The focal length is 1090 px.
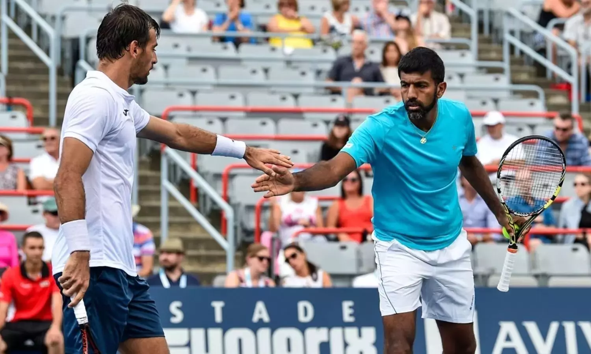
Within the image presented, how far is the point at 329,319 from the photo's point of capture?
27.9 ft

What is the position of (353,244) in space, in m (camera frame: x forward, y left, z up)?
(10.30, -0.55, -0.64)

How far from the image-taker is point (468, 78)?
14.8m

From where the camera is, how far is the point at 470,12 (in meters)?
16.2

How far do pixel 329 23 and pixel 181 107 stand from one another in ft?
13.4

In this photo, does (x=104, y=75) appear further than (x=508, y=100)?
No

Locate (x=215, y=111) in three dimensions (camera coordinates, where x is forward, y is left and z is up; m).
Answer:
(12.89, 0.95, 0.77)

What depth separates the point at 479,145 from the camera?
41.0 ft

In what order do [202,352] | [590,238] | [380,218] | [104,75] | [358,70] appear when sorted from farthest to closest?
1. [358,70]
2. [590,238]
3. [202,352]
4. [380,218]
5. [104,75]

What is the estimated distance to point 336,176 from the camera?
5785mm

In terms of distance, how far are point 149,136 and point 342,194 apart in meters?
5.63

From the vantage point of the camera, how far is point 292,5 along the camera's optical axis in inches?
600

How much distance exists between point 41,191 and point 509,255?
5.95 meters

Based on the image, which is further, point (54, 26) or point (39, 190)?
point (54, 26)

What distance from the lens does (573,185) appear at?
39.5 ft

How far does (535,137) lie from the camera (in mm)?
6086

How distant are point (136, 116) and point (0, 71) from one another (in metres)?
9.36

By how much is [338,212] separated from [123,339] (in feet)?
19.3

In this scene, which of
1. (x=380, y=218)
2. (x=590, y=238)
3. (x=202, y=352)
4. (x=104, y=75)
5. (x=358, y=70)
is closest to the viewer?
(x=104, y=75)

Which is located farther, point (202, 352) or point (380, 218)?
point (202, 352)

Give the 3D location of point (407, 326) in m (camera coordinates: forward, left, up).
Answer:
(6.03, -0.62, -0.83)

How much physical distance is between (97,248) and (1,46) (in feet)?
33.0

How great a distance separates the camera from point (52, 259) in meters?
5.16
